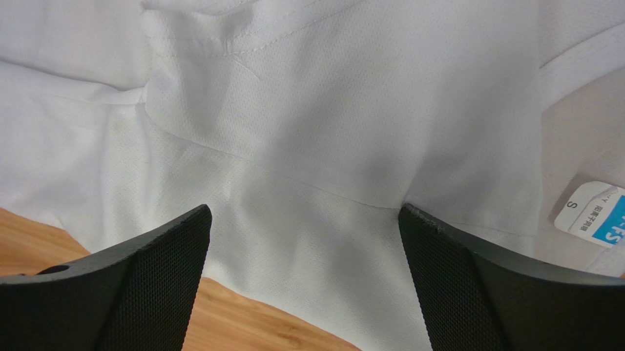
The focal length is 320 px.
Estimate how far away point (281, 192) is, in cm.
16.0
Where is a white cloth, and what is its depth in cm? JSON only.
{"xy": [322, 110], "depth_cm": 14.3}
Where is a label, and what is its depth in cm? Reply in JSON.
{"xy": [591, 217], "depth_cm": 13.5}
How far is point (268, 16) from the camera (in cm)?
13.9
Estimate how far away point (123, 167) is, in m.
0.18
